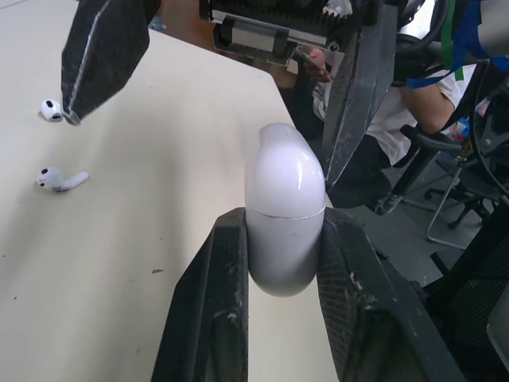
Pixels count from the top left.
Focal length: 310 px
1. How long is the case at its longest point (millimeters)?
47
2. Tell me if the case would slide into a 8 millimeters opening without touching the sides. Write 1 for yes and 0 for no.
0
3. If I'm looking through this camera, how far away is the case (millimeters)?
72
